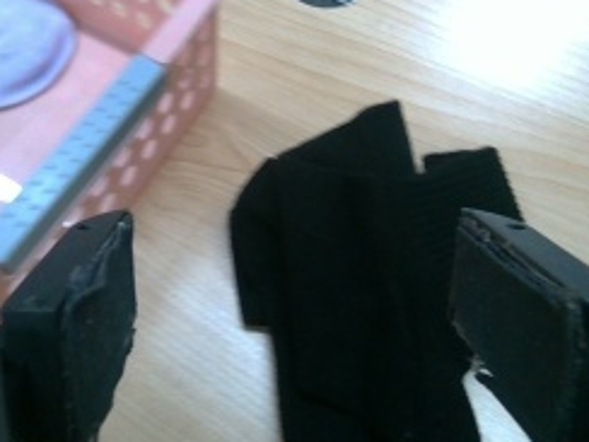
Comparing the black sock at (365,288) and the surface at (10,310), the smaller distance from the camera belongs to the surface at (10,310).
Measured from the camera, the surface at (172,431) is 19.8cm away.
The estimated distance from the black sock at (365,288) to the surface at (476,22) is 18.6cm.
Along the camera's viewing axis, the surface at (546,107) is 27.7cm out.
The range from the camera to the surface at (252,380) is 20.8cm.
Between the surface at (582,192) and the surface at (392,211), the one more in the foreground is the surface at (392,211).
From where the picture was taken, the surface at (476,22) is about 29.7cm away.
